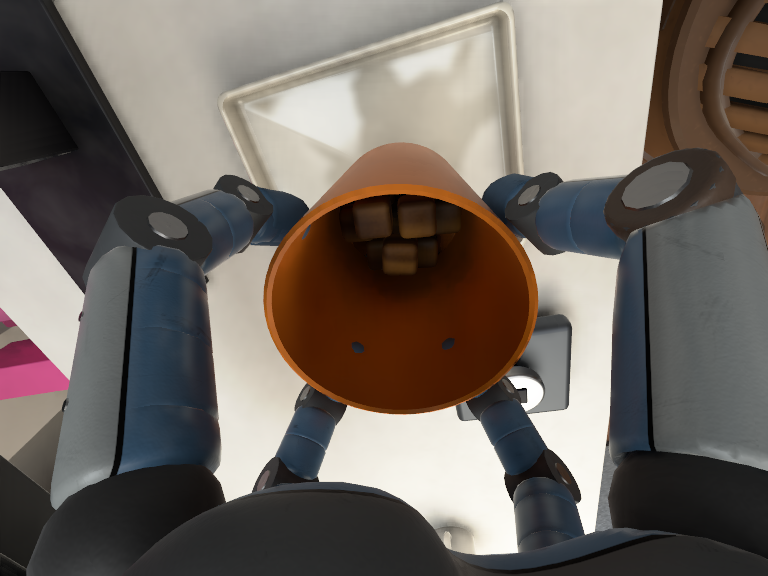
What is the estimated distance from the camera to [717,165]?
0.217 feet

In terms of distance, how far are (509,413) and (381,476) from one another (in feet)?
1.540

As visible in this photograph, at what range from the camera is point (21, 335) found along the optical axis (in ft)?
2.742

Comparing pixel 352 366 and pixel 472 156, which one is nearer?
pixel 352 366

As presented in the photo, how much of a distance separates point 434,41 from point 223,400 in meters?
0.479

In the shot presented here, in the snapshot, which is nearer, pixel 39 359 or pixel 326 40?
pixel 326 40

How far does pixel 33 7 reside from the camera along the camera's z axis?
0.833 ft

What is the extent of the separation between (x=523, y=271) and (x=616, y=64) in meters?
0.255

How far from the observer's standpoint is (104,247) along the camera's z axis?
0.251 feet

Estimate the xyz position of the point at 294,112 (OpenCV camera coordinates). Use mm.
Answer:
(-74, -144, 288)

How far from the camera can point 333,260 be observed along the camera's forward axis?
0.215m

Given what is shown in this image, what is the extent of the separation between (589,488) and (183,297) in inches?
26.50

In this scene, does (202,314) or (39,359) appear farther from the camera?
(39,359)

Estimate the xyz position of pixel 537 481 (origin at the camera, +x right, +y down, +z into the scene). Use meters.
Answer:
(0.060, 0.076, 0.137)

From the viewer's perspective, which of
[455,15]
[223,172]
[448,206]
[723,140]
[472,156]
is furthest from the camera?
[723,140]

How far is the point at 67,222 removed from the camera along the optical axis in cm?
34.1

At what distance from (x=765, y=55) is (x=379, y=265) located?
798 millimetres

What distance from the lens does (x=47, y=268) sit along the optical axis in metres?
0.384

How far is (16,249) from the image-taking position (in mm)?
373

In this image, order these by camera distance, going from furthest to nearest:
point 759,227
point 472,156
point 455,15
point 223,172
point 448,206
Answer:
point 223,172 > point 472,156 > point 455,15 > point 448,206 > point 759,227

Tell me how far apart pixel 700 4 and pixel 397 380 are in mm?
863

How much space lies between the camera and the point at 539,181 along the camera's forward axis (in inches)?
4.49

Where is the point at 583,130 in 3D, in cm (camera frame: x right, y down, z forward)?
(16.5, -13.0, 28.9)
